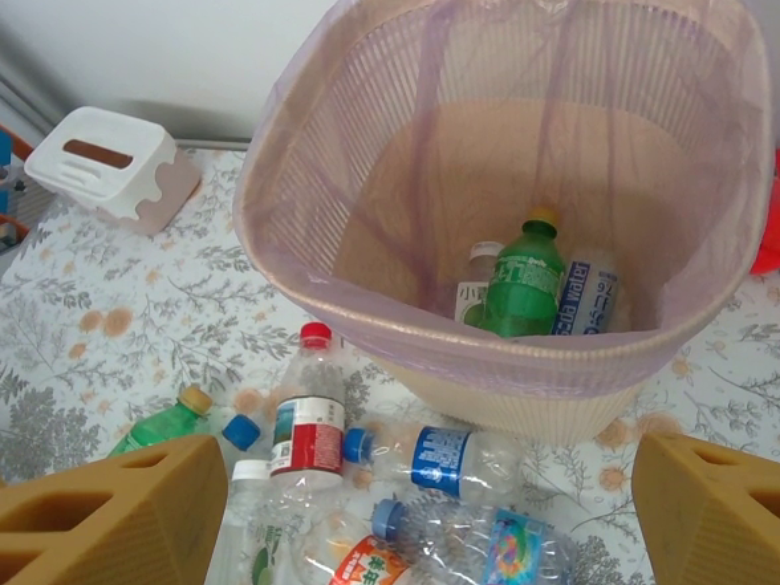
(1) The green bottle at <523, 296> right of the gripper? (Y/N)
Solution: Y
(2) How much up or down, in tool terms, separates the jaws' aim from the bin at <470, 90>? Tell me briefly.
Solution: Should be 0.7 inches up.
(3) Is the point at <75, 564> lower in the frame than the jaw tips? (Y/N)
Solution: Y.
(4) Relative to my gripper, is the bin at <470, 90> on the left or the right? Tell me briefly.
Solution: Right, I think.
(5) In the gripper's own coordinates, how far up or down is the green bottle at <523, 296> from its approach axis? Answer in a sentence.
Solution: It's 5.4 inches down.
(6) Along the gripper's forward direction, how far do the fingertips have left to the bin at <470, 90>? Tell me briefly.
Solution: Approx. 13.9 inches.
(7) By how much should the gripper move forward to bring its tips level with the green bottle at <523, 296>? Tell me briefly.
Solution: Approximately 12.1 inches.
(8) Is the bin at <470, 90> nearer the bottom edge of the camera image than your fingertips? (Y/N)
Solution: N.
